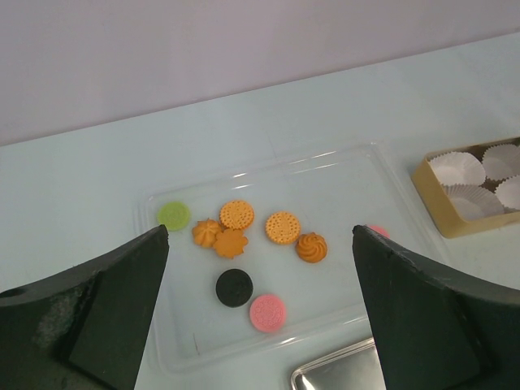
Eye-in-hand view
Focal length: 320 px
**the pink cookie at column 268, row 313 less than 20 cm from the end effector fingertips**
no

**the pale orange biscuit at column 282, row 225 less than 50 cm from the end effector fingertips**
yes

**the shallow metal tray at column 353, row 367 less than 10 cm from the end effector fingertips**
no

